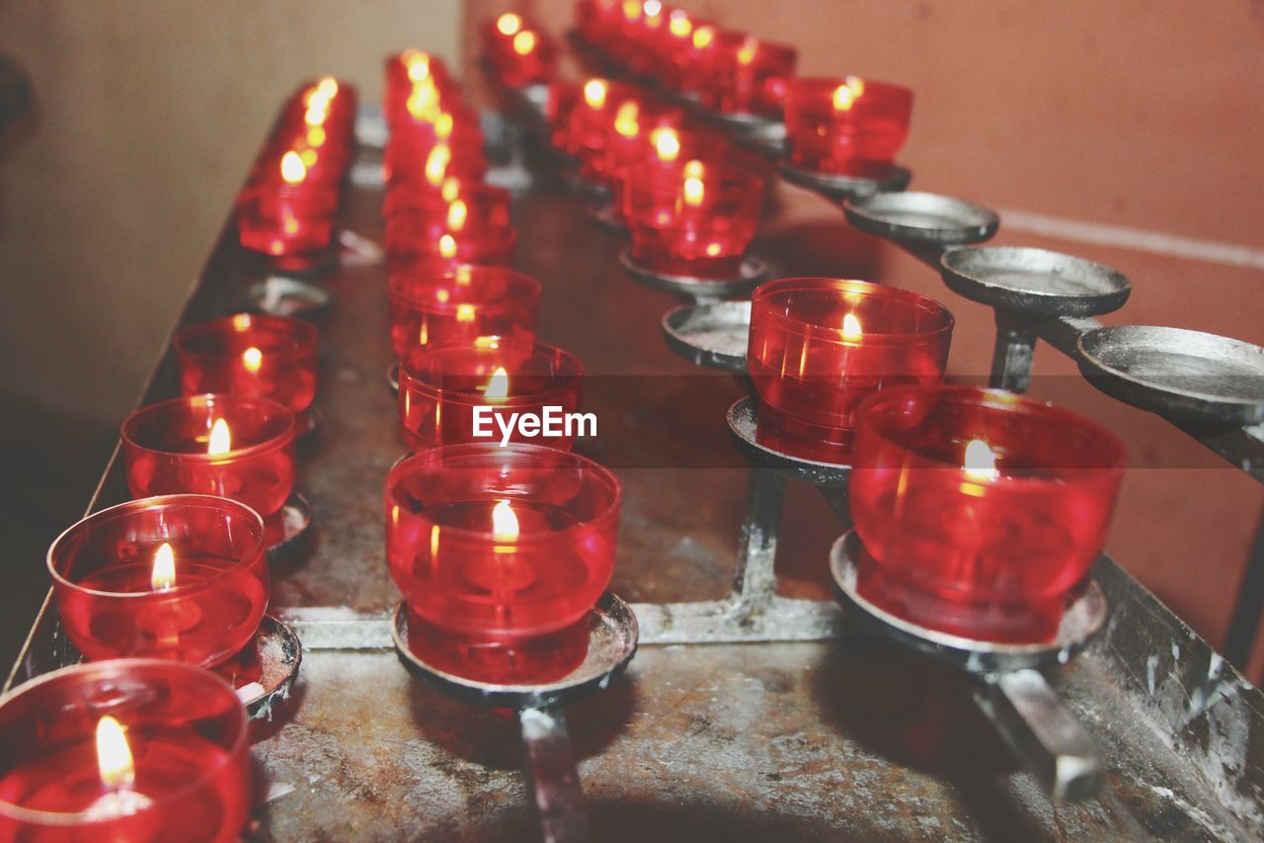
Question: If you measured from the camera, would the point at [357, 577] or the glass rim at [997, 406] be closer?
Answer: The glass rim at [997, 406].

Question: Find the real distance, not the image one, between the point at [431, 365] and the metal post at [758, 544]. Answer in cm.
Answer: Roughly 12.4 cm.

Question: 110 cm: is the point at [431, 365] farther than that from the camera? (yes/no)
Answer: No.

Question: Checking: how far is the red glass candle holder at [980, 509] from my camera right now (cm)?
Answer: Roughly 38.1 cm.

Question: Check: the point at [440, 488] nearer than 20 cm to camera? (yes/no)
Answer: No.

